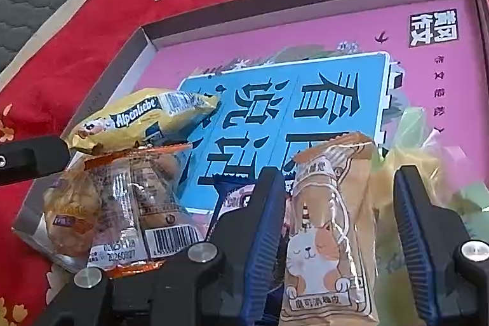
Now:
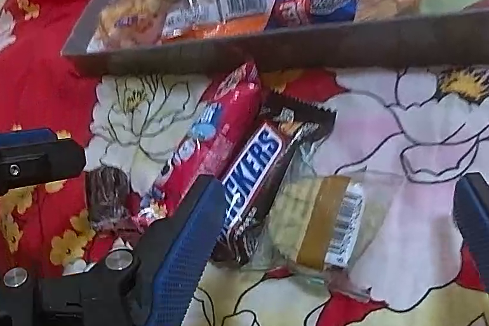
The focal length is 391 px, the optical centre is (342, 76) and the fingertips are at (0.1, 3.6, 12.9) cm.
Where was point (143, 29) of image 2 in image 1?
[83, 230]
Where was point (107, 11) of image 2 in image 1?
[50, 195]
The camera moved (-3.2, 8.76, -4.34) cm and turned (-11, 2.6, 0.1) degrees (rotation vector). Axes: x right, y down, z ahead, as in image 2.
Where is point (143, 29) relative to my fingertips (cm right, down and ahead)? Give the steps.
Same point in image 1: (83, 230)
Lens distortion: too large to triangulate
Estimated depth: about 23.4 cm
Right of the camera: about -13.2 cm
Down from the camera: about -3.1 cm
From the fingertips = (right, down, depth) - fingertips = (-13.2, -3.1, 23.4) - (0.1, 3.6, 12.9) = (-13.3, -6.7, 10.5) cm
Would closing now pinch that exact spot? no
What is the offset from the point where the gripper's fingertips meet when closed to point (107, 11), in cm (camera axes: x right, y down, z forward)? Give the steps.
Same point in image 1: (50, 195)
Lens distortion: too large to triangulate
Estimated depth: about 24.0 cm
Right of the camera: about -16.9 cm
Down from the camera: about -4.7 cm
From the fingertips = (right, down, depth) - fingertips = (-16.9, -4.7, 24.0) - (0.1, 3.6, 12.9) = (-17.0, -8.3, 11.1) cm
Would closing now pinch that exact spot? no
